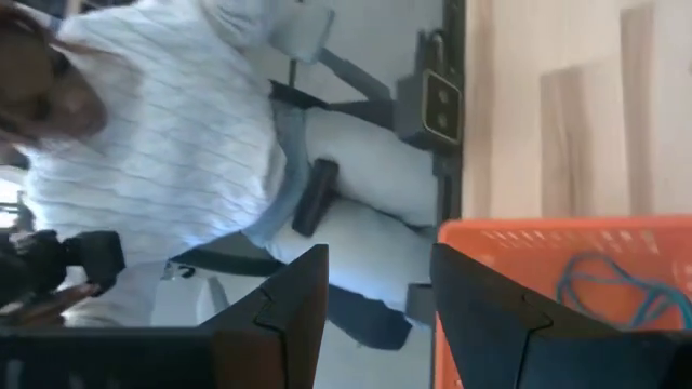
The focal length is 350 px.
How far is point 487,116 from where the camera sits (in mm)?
254

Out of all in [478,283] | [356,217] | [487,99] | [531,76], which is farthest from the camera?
[356,217]

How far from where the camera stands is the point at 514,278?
0.714 ft

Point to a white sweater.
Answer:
(162, 141)

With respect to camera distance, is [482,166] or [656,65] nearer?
[656,65]

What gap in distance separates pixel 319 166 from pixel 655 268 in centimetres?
51.4

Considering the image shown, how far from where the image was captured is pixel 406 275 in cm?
53.3

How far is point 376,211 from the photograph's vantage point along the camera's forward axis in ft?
1.967

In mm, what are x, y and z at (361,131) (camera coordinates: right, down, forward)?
(25, -114, 608)

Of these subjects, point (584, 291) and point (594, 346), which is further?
point (584, 291)

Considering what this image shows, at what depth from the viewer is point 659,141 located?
0.184 meters

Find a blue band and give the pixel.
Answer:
(606, 286)

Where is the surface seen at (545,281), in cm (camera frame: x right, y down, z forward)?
(11.7, 5.0, 20.6)

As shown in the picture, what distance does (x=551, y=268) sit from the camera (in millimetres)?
205

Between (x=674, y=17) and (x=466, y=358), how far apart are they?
0.226m

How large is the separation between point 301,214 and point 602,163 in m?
0.496

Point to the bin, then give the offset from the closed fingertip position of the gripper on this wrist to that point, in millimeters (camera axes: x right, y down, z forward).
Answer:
[562, 233], offset (94, -1, 61)

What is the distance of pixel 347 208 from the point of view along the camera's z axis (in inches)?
23.96

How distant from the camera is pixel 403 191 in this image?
0.553m
